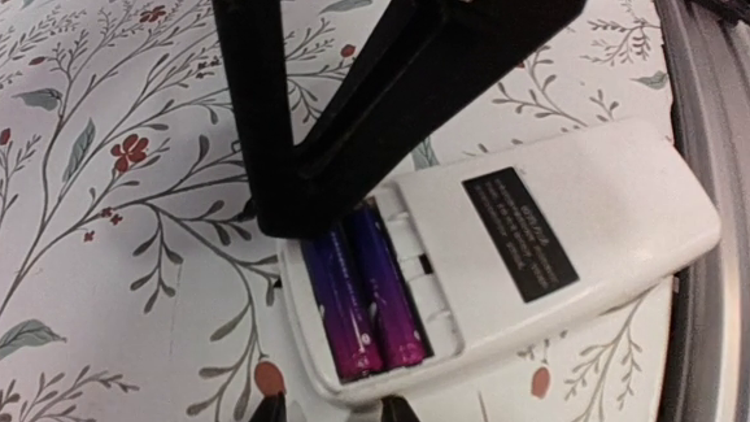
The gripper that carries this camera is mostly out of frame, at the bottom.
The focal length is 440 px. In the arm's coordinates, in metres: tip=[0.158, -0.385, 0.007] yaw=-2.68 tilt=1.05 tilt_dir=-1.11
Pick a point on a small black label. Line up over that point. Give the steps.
Small black label: pixel (536, 260)
Going straight down, the gripper lands at: (333, 415)
Error right in the image ≈ 0.050 m
Error up in the image ≈ 0.032 m
Image right, in the arm's axes = (cos(yaw), sin(yaw)) = (cos(-2.68), sin(-2.68)) = (-0.895, -0.445)
Image up, in the arm's axes = (-sin(yaw), cos(yaw)) = (0.445, -0.895)
Move = error right * image right + error up * image up = 0.050 * (-0.895, -0.445) + 0.032 * (0.445, -0.895) = (-0.031, -0.051) m
Goal = tip + move = (0.158, -0.385) + (-0.031, -0.051) = (0.127, -0.436) m
Distance to move = sqrt((-0.031)^2 + (-0.051)^2) = 0.060 m
Lined up to begin with (within 0.02 m)? 0.060 >= 0.02, so no
